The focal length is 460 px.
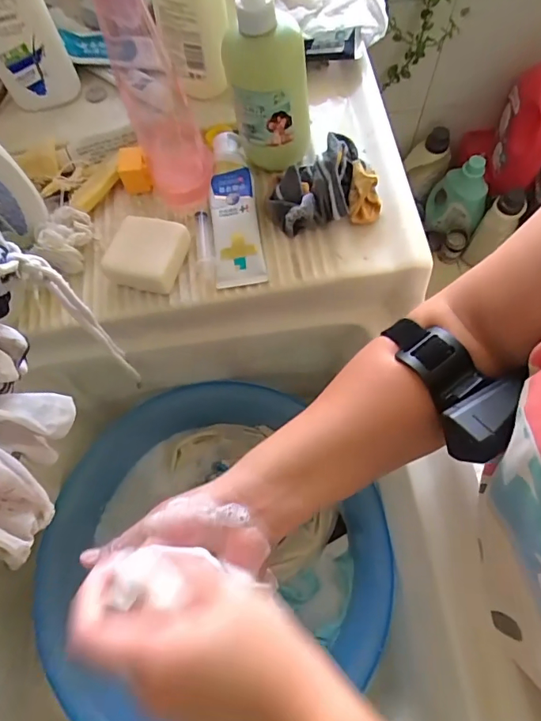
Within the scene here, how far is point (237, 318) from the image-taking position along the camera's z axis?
0.453m

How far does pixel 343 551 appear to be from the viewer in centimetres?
53.2

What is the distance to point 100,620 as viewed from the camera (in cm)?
22.7

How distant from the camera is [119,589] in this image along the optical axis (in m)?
0.242

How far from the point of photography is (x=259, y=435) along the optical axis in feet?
1.910

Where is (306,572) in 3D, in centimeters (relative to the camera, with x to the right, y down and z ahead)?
(4.1, 24.2, 52.3)

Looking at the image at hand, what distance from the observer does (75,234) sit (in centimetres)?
44.1

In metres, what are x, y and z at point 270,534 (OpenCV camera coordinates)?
(0.000, 0.112, 0.294)

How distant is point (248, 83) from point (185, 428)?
1.264ft

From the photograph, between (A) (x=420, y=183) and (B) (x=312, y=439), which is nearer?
(B) (x=312, y=439)

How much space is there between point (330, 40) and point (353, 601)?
0.615m

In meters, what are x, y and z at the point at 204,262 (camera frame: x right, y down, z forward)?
(-0.062, -0.092, 0.430)

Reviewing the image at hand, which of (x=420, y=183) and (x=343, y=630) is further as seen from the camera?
(x=420, y=183)

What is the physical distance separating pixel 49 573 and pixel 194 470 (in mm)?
187

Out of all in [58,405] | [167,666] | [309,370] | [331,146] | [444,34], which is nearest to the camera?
[167,666]

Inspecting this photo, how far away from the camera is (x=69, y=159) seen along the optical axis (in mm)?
492

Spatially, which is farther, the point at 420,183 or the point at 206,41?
the point at 420,183

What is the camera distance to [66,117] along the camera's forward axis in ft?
1.718

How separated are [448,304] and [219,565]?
0.227m

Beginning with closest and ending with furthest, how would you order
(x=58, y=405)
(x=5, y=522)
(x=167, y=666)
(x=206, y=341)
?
(x=167, y=666)
(x=5, y=522)
(x=58, y=405)
(x=206, y=341)

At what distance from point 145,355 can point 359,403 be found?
0.262 m

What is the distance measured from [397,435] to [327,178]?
0.794 ft

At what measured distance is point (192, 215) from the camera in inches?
18.35
